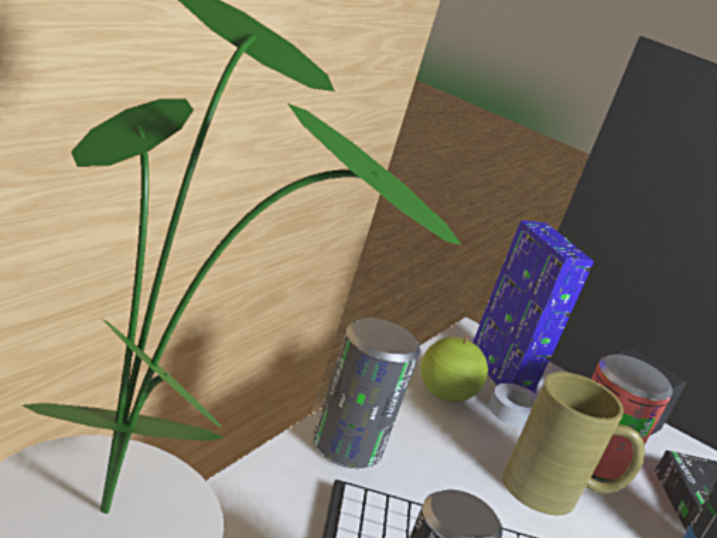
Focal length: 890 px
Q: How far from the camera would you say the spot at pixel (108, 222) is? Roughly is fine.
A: 74 centimetres
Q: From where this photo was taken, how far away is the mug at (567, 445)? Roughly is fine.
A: 77 centimetres
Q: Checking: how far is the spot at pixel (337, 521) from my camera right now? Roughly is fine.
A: 69 centimetres
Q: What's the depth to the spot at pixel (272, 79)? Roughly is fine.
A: 85 centimetres
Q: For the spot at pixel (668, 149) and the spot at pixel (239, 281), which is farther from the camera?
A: the spot at pixel (668, 149)
